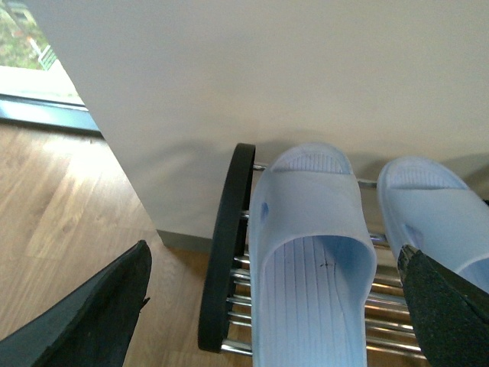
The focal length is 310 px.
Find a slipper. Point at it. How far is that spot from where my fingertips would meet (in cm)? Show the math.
Where the fingertips would meet: at (270, 251), depth ~ 10.2 cm
Slipper: at (313, 260), depth ~ 26.1 cm
Forward = object depth - fingertip depth = 26.1 - 10.2 = 15.9 cm
Right of the fingertips ~ 5.1 cm
Down from the fingertips ~ 4.1 cm
Total distance = sqrt(forward**2 + right**2 + down**2) = sqrt(15.9**2 + 5.1**2 + 4.1**2) = 17.2 cm
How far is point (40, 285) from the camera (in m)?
0.710
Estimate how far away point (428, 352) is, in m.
0.084
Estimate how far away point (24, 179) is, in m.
0.851
